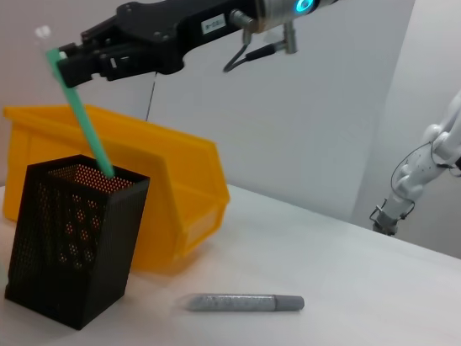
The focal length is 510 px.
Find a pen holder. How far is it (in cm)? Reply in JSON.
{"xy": [78, 236], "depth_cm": 37.9}
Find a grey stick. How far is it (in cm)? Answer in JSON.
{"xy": [241, 303], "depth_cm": 46.7}
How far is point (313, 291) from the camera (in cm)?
55.0
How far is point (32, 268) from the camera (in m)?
0.39
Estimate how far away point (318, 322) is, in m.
0.49
